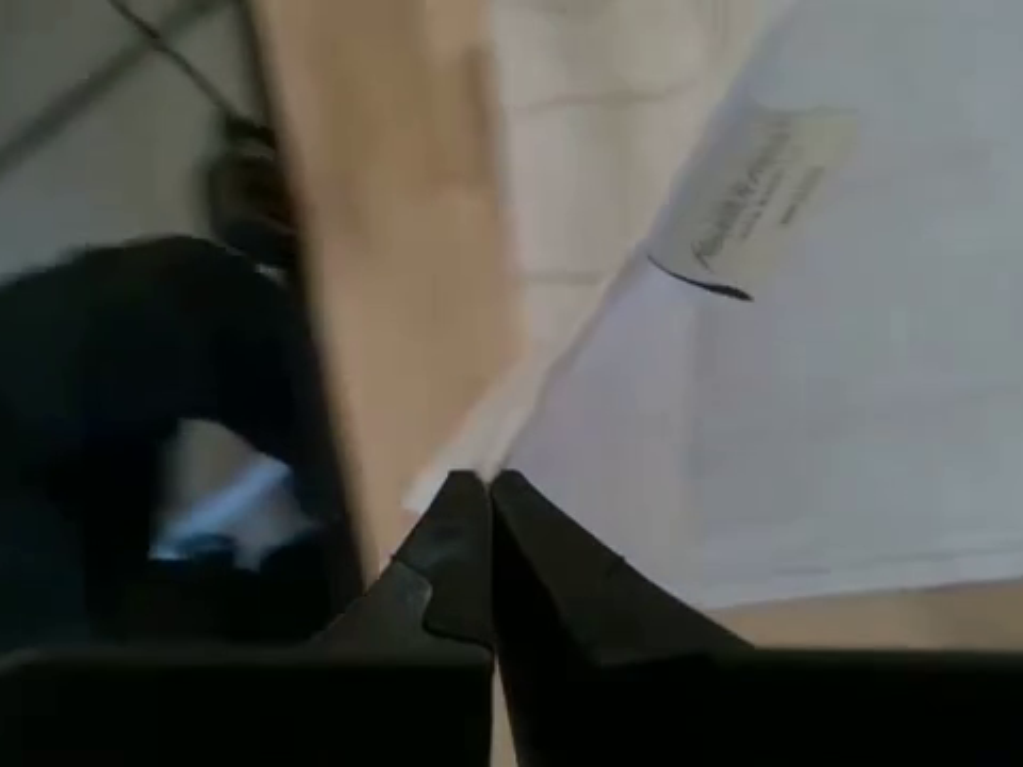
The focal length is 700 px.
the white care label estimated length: 73 mm
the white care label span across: 45 mm
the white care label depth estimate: 256 mm
